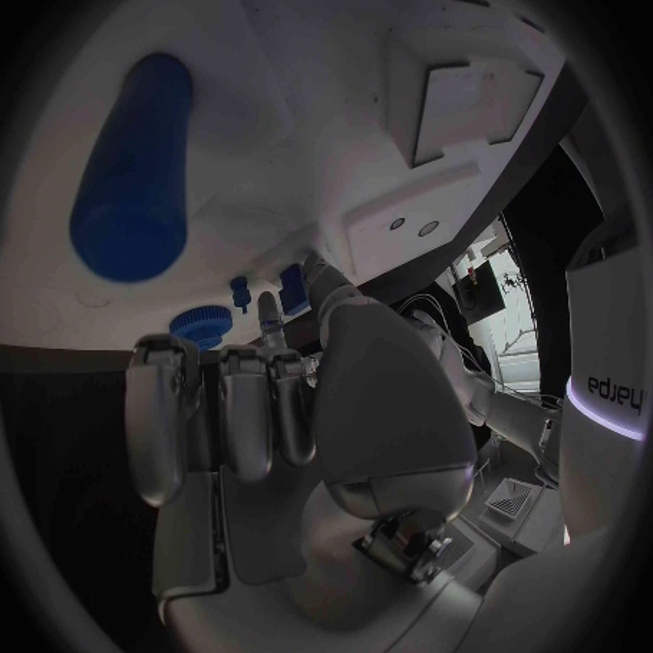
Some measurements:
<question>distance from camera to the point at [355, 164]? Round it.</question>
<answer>approx. 3 inches</answer>
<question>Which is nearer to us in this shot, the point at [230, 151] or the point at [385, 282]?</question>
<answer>the point at [230, 151]</answer>
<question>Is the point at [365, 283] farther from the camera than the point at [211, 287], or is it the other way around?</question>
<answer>the point at [365, 283]</answer>
